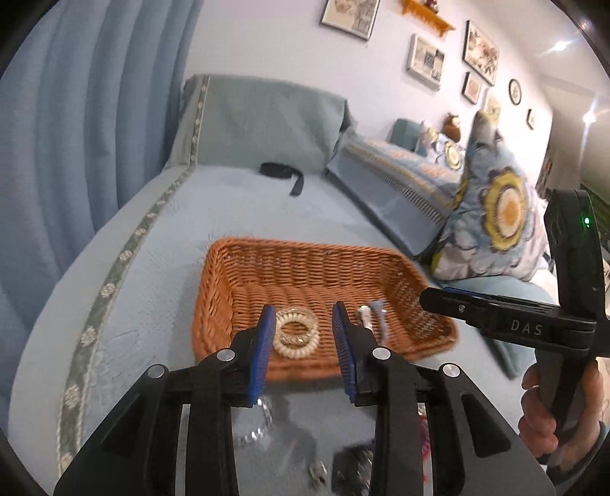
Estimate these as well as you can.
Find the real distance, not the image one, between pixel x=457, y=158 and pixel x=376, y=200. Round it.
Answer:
~89 cm
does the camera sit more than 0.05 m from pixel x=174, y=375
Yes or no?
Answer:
yes
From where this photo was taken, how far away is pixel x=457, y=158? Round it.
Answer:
~112 cm
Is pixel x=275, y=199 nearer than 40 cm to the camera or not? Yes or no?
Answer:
no
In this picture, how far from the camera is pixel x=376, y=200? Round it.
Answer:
~72 cm
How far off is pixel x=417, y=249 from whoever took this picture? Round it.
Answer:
~53 cm
